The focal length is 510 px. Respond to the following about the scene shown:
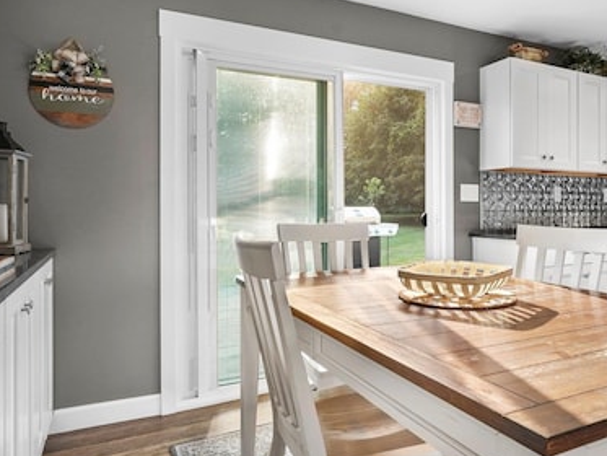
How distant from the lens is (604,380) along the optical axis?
86 cm

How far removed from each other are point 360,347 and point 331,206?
7.13ft

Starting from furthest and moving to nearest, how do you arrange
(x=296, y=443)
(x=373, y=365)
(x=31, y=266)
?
(x=31, y=266) → (x=296, y=443) → (x=373, y=365)

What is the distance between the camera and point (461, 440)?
87cm

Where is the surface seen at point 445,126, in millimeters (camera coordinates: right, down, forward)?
(1040, -745, 3606)

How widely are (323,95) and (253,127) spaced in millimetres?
515

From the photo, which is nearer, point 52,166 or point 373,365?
point 373,365

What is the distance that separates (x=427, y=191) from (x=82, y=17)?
2.40 metres

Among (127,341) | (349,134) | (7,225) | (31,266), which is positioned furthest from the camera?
(349,134)

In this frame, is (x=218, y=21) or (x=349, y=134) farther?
(x=349, y=134)

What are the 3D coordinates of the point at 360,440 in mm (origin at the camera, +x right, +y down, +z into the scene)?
(162, 580, 1425)

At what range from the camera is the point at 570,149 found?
3.79 metres

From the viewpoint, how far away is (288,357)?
1231mm

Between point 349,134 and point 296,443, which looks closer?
point 296,443

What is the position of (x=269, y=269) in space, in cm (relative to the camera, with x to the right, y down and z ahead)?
(-7, 9, 119)

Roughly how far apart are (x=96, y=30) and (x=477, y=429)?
8.80ft

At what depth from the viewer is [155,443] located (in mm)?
2568

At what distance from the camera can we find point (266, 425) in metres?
2.71

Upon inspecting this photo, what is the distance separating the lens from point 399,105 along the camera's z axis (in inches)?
185

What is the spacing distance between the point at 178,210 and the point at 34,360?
1086 millimetres

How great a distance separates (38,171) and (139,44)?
32.2 inches

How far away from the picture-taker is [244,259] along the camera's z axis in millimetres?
1311

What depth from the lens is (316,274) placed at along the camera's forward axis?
223cm
